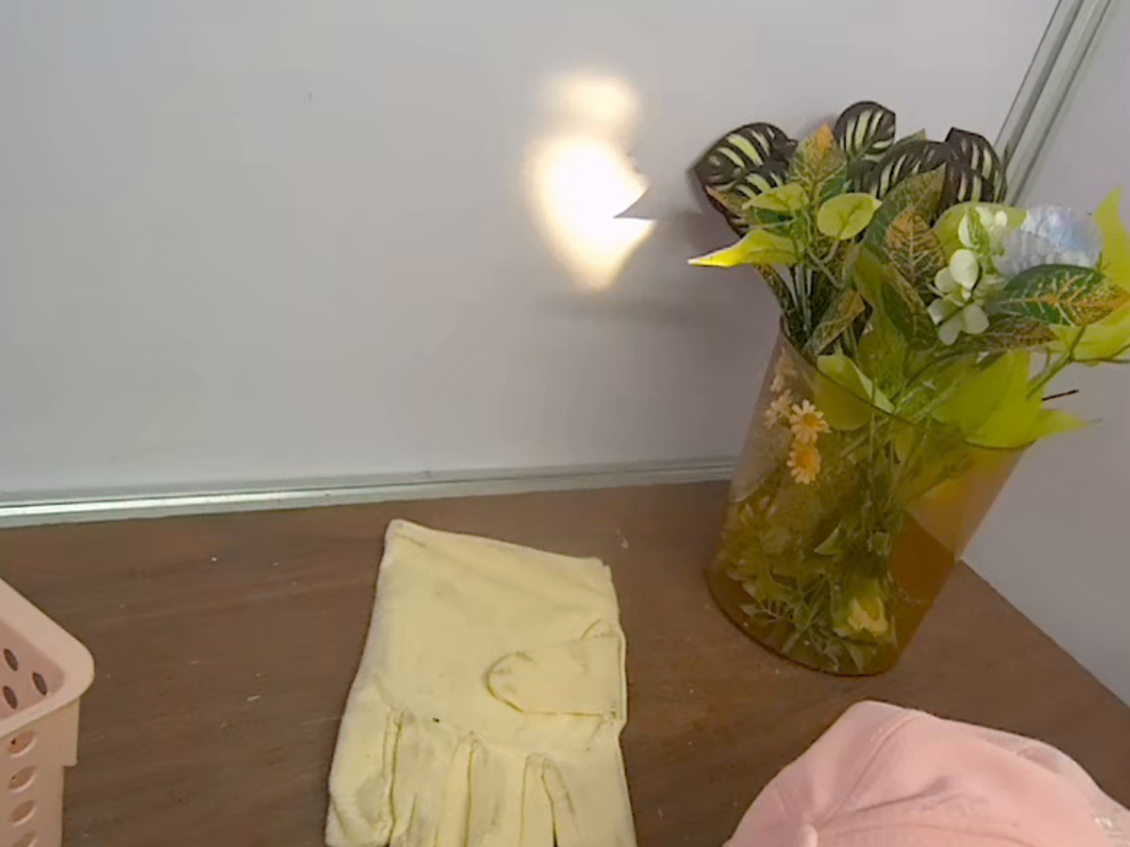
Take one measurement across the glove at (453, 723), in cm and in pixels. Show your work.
True size ≈ 12.7 cm
Edges: (349, 703), (622, 757)
Apparent size = √((622 − 349)² + (757 − 703)²) = 278 px
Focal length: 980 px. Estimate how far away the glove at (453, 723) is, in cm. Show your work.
Depth = focal length × true size ÷ apparent size = 980 × 12.7 ÷ 278 = 44.8 cm
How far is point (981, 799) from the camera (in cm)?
29.7
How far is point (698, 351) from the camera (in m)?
0.71
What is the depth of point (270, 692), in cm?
44.5
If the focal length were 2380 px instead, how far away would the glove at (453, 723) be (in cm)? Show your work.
Depth = focal length × true size ÷ apparent size = 2380 × 12.7 ÷ 278 = 108.7 cm
